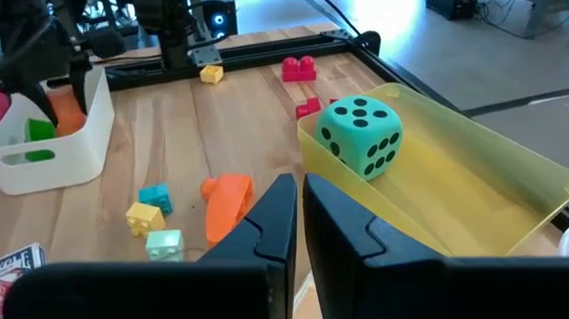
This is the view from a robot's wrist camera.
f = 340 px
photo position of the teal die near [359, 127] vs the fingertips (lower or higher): higher
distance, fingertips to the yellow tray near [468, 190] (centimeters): 39
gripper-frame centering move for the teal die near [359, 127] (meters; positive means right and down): 0.09, 0.07
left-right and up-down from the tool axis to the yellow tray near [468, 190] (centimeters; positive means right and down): 23, 16
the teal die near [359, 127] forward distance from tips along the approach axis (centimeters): 27
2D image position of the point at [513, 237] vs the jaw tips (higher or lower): lower
